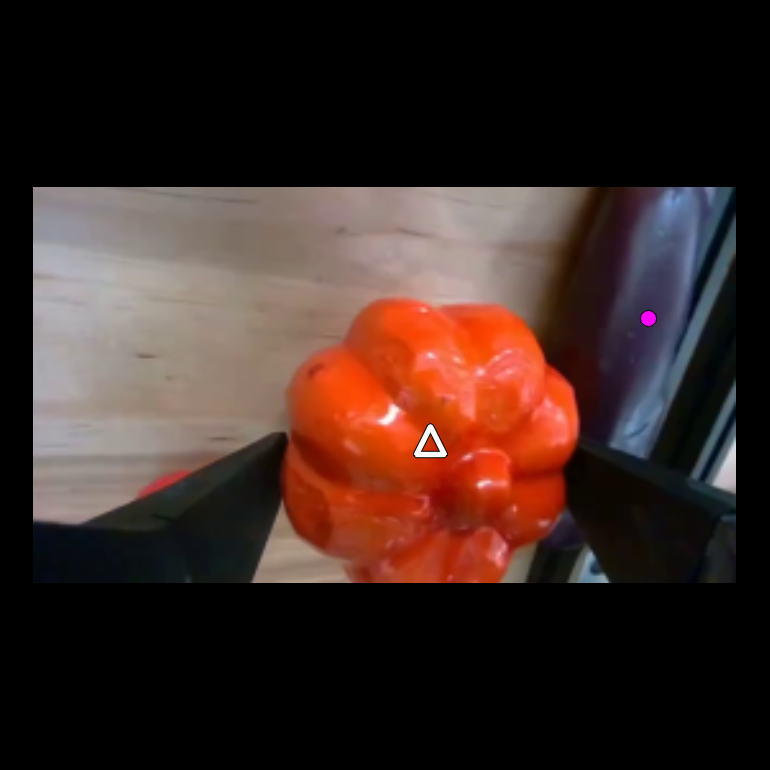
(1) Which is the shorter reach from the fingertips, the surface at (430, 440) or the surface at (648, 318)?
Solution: surface at (430, 440)
